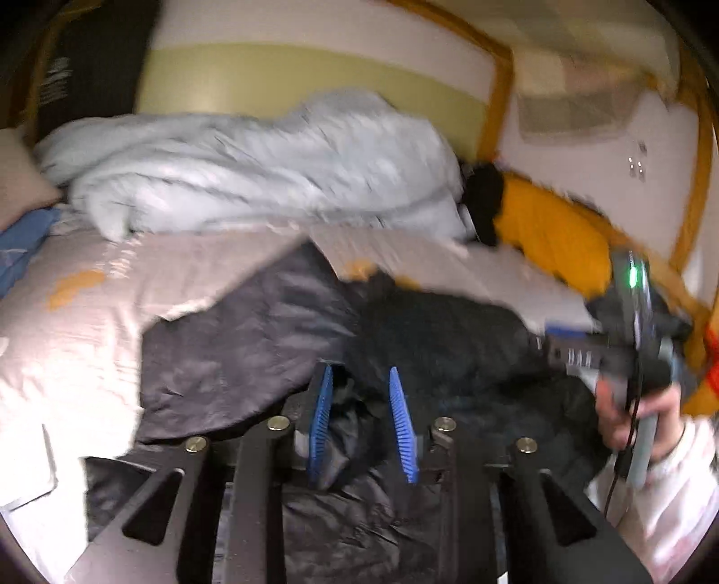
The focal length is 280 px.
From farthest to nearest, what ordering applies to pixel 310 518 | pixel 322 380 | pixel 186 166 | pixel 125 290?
1. pixel 186 166
2. pixel 125 290
3. pixel 310 518
4. pixel 322 380

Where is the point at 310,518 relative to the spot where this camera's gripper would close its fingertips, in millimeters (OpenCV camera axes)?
(-35, 126, 23)

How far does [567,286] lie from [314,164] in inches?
31.84

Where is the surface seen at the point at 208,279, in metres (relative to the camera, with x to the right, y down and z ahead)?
(-0.248, -0.033, 0.413)

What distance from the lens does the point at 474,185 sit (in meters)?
0.902

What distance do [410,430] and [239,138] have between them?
2.455ft

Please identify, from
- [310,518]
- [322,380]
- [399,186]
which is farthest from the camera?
[399,186]

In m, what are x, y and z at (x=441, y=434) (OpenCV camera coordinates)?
(0.023, 0.037, 0.067)

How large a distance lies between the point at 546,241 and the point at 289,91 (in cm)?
99.7

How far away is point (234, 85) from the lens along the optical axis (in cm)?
64.6

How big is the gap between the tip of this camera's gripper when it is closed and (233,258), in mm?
431

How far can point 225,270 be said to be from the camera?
44.3 centimetres

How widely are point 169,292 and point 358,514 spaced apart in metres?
0.400

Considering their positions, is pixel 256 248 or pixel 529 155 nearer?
pixel 256 248

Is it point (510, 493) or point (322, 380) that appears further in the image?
point (322, 380)

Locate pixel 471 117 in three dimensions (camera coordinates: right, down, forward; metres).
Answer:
(0.532, -0.848, 1.005)

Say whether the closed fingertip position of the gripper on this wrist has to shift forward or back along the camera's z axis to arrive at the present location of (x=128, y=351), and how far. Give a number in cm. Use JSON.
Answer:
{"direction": "forward", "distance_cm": 11.7}

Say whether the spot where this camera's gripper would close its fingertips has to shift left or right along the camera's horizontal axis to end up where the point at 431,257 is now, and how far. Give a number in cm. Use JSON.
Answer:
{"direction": "right", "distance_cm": 17.1}

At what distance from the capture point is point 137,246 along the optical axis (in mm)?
430

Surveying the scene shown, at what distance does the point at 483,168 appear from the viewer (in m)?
0.906

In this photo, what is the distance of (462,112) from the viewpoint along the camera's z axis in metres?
0.976

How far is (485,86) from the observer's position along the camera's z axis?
2.992 feet

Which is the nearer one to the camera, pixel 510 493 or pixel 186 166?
pixel 510 493

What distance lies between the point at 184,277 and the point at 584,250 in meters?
0.998

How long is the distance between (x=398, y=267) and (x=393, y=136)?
1.193 ft

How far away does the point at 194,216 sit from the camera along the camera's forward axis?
0.495 meters

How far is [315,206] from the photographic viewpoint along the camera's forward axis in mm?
611
